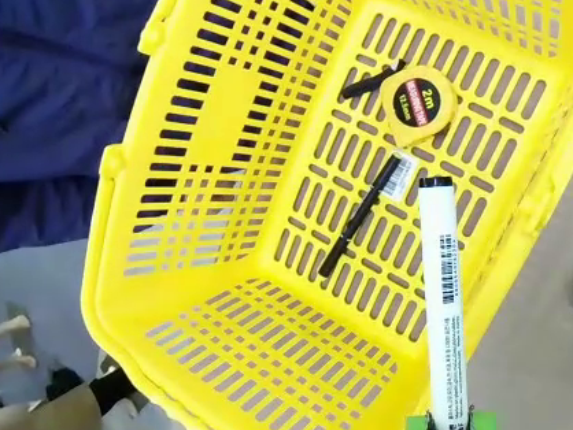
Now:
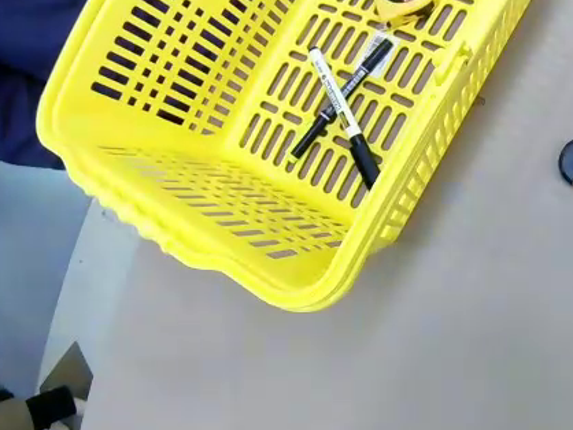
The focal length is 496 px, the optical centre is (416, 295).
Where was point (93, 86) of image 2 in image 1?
[126, 273]
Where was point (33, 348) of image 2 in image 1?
hidden
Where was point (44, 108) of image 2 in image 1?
[87, 308]
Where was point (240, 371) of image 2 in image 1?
out of view
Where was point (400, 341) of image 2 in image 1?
out of view
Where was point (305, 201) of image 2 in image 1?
[340, 323]
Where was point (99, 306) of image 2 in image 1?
hidden
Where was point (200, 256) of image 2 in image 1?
out of view
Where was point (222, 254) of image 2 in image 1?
out of view
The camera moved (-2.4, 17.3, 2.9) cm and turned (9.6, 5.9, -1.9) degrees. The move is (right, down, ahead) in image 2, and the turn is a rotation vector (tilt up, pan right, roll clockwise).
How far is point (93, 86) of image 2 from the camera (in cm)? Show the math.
In image 1: (126, 273)
Lens distortion: too large to triangulate
Depth ≈ 27.4 cm
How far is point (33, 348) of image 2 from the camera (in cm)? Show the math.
In image 1: hidden, so can't triangulate
Depth ≈ 163.8 cm
